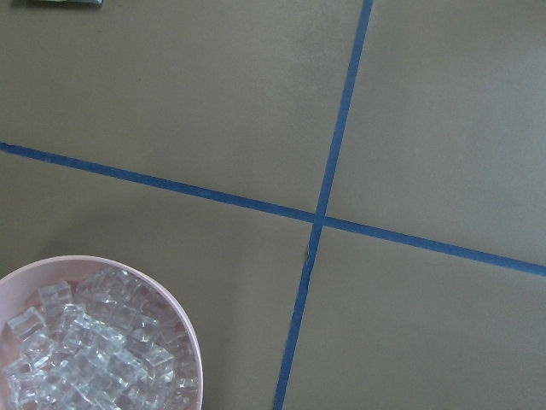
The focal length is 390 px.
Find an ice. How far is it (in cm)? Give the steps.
Position in the image: (29, 322)
Endpoints: (21, 314), (33, 333)
Size in pixels = √((33 − 21)² + (333 − 314)²) = 22 px
Physical size ≈ 2.0 cm
Depth = focal length × physical size ÷ size in pixels = 390 × 2.0 ÷ 22 = 35.5 cm
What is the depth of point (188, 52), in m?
0.427
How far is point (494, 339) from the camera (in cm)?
39.9
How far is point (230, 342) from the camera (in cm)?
39.9
